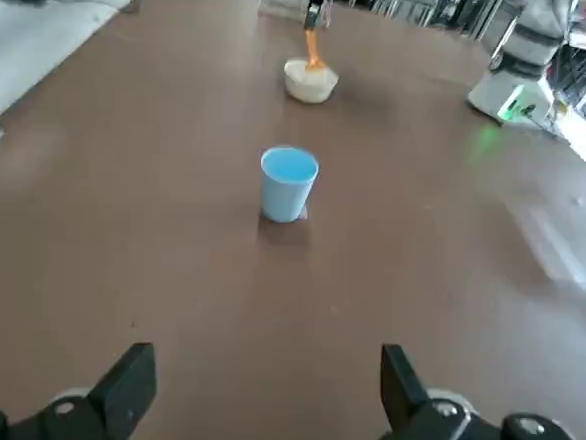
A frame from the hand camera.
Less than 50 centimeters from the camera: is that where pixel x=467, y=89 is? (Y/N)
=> N
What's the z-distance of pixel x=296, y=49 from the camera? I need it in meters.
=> It's about 1.037 meters away.
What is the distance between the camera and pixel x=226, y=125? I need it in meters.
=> I'd say 0.702 meters.
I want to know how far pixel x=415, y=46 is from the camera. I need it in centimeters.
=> That's 128.5 centimeters.
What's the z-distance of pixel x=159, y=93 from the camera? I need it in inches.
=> I'd estimate 28.8 inches.
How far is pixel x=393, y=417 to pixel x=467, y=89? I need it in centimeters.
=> About 117.8 centimeters apart.
